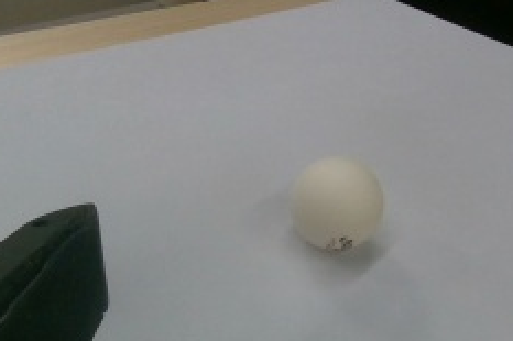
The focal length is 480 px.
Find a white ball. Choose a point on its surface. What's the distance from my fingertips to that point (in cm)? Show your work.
Where the fingertips would meet: at (320, 223), depth ≈ 11.4 cm
White ball: at (335, 190), depth ≈ 19.1 cm
Forward = object depth - fingertip depth = 19.1 - 11.4 = 7.7 cm
Right of the fingertips ≈ 1.3 cm
Down from the fingertips ≈ -0.8 cm
Total distance = sqrt(forward^2 + right^2 + down^2) = sqrt(7.7^2 + 1.3^2 + (-0.8)^2) = 7.8 cm
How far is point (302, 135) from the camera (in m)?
0.283
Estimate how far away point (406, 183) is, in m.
0.258
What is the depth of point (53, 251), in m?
0.065
